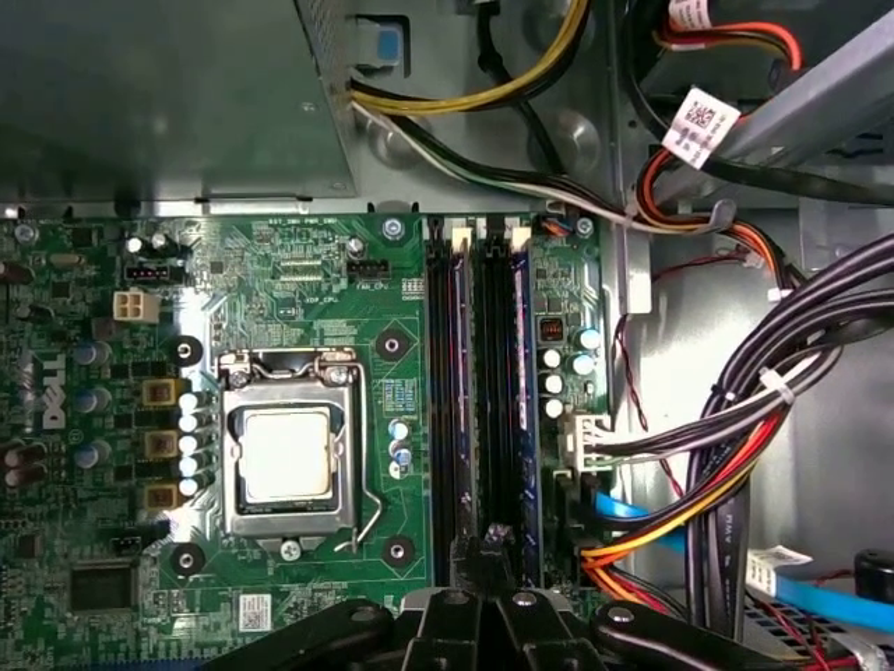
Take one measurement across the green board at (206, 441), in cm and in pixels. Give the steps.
Actual span ~ 13.7 cm
Endpoints: (43, 444), (425, 438)
Apparent span = sqrt((425 - 43)**2 + (444 - 438)**2) = 382 px
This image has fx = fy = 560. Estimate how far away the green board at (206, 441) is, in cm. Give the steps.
Distance from the camera = focal length * actual span / apparent span = 560 * 13.7 / 382 = 20.1 cm
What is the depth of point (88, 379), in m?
0.197
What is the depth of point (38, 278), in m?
0.198
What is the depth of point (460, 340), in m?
0.202
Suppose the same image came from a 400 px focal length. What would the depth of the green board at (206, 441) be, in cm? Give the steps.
Distance from the camera = focal length * actual span / apparent span = 400 * 13.7 / 382 = 14.3 cm
